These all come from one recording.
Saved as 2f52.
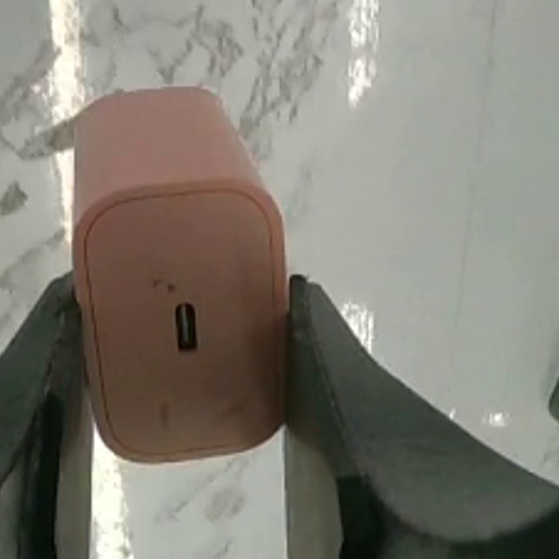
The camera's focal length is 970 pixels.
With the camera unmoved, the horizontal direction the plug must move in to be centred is right.
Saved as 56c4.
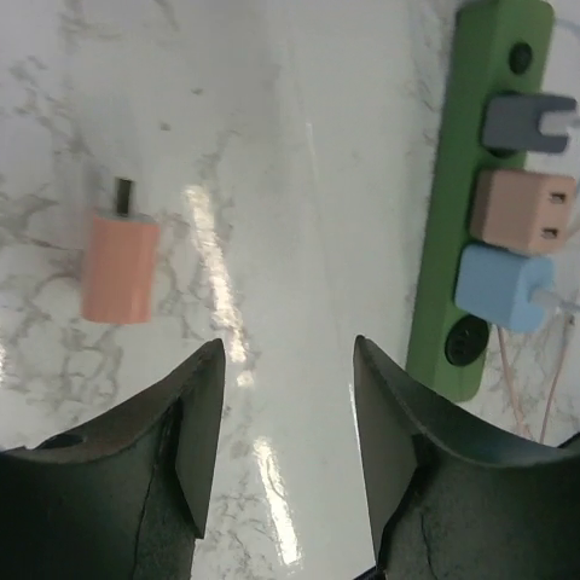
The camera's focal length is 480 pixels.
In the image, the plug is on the right.
